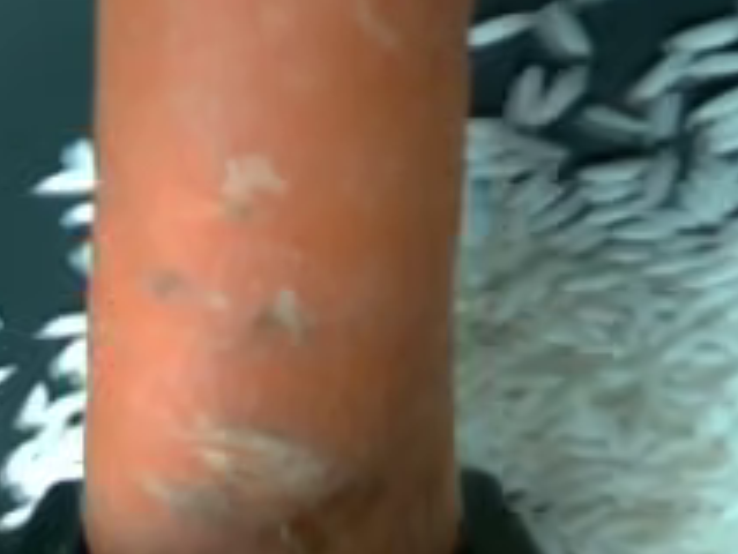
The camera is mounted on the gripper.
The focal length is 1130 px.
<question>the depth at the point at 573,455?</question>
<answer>Estimated at 13.1 cm.</answer>
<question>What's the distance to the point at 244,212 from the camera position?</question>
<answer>It's 6.3 cm away.</answer>
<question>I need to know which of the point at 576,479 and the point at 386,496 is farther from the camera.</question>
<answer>The point at 576,479 is the more distant one.</answer>
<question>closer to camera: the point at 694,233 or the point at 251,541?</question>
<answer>The point at 251,541 is closest.</answer>
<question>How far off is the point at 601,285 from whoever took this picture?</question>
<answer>The camera is 11.9 cm from the point at 601,285.</answer>
